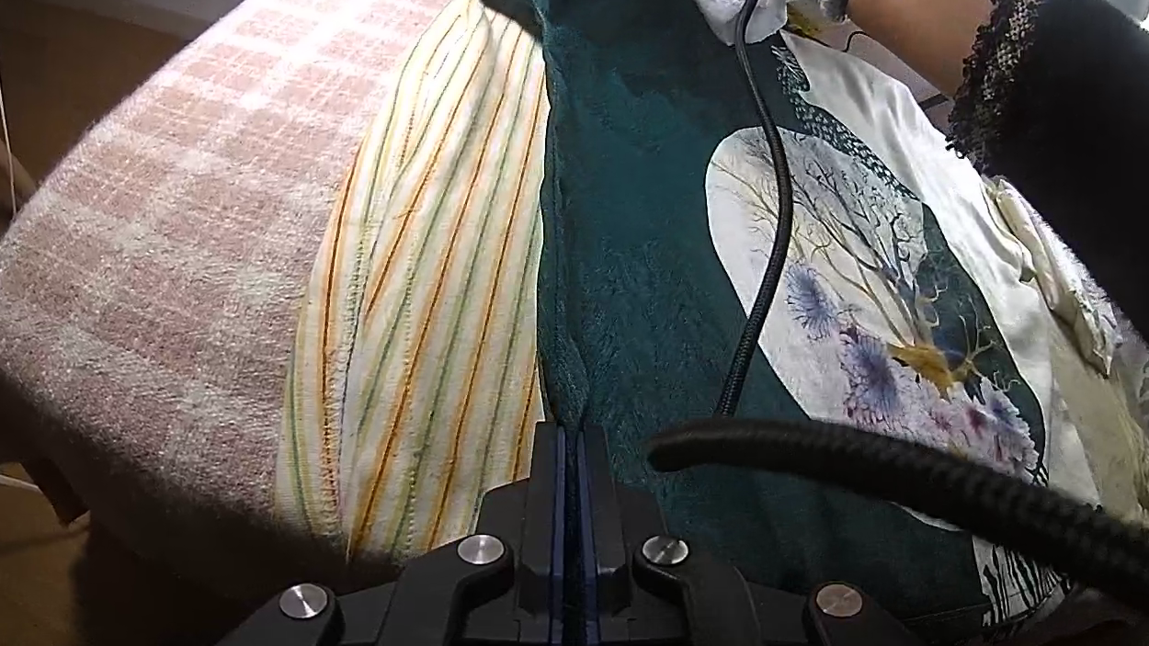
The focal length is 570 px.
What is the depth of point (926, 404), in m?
0.240
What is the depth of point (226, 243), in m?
0.161
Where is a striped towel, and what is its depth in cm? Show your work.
Location: (415, 297)
Edges: (317, 256), (535, 295)
Apparent size = √((535 - 317)² + (295 - 256)²) = 221 px
Physical size ≈ 7.4 cm
Depth = focal length × physical size / apparent size = 570 × 7.4 / 221 = 19.1 cm
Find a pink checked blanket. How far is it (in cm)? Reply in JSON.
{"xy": [185, 205], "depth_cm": 16.3}
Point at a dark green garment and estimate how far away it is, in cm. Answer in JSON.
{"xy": [626, 223], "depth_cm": 23.1}
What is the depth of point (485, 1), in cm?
30.8
